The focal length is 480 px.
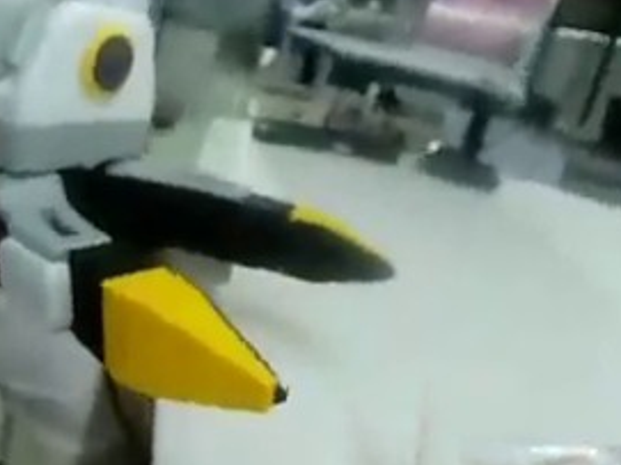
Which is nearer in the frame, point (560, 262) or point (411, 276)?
point (411, 276)

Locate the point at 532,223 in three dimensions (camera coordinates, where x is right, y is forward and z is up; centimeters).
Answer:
(23.6, 48.3, 1.2)

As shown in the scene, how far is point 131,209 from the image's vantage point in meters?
0.184

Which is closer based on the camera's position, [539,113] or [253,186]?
[253,186]

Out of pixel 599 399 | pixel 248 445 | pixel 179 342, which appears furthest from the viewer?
pixel 599 399

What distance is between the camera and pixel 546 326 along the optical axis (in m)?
0.274

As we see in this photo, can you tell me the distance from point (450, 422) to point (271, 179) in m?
0.274

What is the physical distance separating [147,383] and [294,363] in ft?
0.337

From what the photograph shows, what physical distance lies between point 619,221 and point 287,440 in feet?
2.326

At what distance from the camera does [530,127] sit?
7.420 ft

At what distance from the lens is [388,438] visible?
16.7 cm

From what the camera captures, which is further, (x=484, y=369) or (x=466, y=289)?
(x=466, y=289)

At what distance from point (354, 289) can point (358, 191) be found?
0.600 feet

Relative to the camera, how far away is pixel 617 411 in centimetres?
20.0

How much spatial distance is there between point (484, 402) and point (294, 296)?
0.107 m

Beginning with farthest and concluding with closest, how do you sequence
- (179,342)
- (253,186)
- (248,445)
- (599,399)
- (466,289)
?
1. (253,186)
2. (466,289)
3. (599,399)
4. (248,445)
5. (179,342)

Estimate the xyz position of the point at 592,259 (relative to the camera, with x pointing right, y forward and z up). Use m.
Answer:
(0.274, 0.420, -0.024)

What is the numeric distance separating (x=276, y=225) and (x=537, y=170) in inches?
89.33

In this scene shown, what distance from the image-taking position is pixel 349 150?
0.554 metres

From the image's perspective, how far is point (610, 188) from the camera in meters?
2.242

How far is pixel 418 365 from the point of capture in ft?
0.700

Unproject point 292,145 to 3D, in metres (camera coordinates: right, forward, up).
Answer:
(-0.022, 0.534, 0.096)

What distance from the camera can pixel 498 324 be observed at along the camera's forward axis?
0.264m
